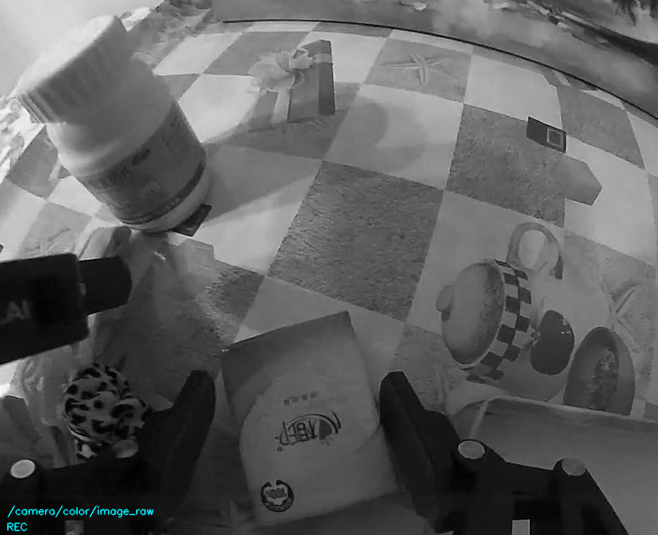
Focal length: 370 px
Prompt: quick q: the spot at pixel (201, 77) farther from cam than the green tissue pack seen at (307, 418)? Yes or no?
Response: yes

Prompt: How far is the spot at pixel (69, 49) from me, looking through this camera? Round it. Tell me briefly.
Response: Maybe 9 cm.

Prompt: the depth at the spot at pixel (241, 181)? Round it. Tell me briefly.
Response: I'd say 18 cm.

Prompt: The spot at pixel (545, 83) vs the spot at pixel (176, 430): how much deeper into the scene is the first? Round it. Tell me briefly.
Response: 12 cm.

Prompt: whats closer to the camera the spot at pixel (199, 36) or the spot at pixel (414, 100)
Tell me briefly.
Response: The spot at pixel (414, 100) is closer to the camera.

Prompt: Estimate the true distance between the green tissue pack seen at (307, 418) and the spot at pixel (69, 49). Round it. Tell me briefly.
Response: Estimated: 16 cm.

